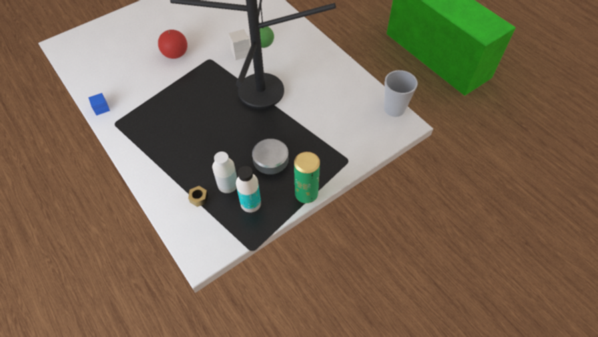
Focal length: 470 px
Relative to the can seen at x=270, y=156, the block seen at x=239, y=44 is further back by 19 centimetres.
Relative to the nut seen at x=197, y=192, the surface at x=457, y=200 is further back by 80 centimetres.
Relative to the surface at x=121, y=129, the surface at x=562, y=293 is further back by 47 centimetres.
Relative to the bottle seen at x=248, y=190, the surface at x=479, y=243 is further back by 79 centimetres.
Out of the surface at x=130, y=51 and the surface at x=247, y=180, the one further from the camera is the surface at x=130, y=51.
